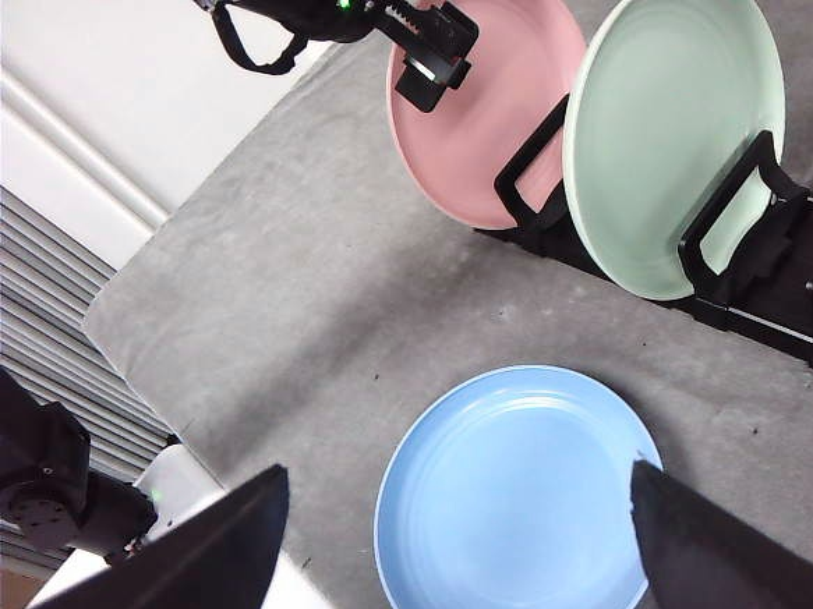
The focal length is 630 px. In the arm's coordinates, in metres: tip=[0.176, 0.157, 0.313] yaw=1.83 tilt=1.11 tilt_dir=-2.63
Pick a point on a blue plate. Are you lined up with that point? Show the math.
Blue plate: pixel (516, 510)
Going straight down, the gripper lands: below the picture
Offset right in the picture: about -0.092 m
Offset up in the picture: about 0.120 m
Picture right, in the arm's axes = (cos(yaw), sin(yaw)) = (cos(1.83), sin(1.83)) = (-0.256, 0.967)
Picture up, in the arm's axes = (-sin(yaw), cos(yaw)) = (-0.967, -0.256)
Move = offset right * picture right + offset up * picture up = -0.092 * (-0.256, 0.967) + 0.120 * (-0.967, -0.256) = (-0.092, -0.120) m
Target = tip + move = (0.176, 0.157) + (-0.092, -0.120) = (0.084, 0.037) m
Distance to move = sqrt((-0.092)^2 + (-0.120)^2) = 0.151 m
Lined up (within 0.02 m)? 0.151 >= 0.02, so no
